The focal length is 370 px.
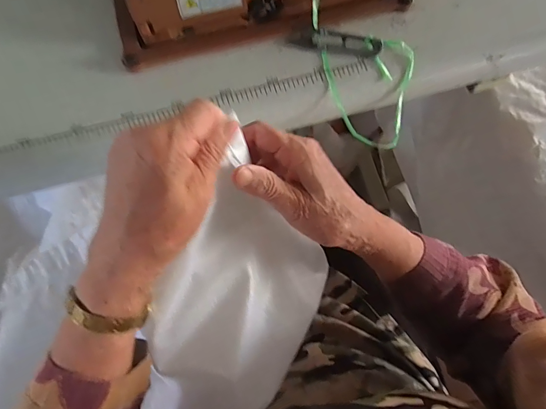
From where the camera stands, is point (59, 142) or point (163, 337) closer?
point (163, 337)

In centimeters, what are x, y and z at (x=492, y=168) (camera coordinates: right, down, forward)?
(37.1, -6.0, 62.3)

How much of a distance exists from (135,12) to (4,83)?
0.158 m

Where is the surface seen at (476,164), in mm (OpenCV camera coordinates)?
(355, -69, 643)

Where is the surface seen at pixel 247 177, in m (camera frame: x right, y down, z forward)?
(-0.018, -0.019, 0.262)

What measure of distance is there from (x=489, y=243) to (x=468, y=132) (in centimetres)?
19.7

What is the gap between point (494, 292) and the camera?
0.334 meters

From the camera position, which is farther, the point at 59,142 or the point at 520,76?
the point at 520,76

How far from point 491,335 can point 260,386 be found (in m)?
0.210

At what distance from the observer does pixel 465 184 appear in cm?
65.7

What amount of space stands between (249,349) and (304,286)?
89mm

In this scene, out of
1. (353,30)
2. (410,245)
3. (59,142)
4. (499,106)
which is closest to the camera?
(410,245)

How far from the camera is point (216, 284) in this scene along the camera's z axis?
32.6 centimetres

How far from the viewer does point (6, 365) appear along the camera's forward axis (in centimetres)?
37.8

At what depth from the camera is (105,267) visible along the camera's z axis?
228 millimetres

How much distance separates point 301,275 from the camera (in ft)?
1.285

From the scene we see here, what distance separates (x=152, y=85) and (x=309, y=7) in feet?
0.617

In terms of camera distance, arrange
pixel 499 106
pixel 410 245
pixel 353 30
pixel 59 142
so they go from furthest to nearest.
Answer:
pixel 499 106 > pixel 353 30 > pixel 59 142 > pixel 410 245

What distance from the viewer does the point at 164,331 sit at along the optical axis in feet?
1.027

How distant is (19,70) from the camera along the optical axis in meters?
0.386

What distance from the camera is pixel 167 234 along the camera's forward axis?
8.71 inches

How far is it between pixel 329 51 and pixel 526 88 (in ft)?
1.422

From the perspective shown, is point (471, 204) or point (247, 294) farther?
point (471, 204)
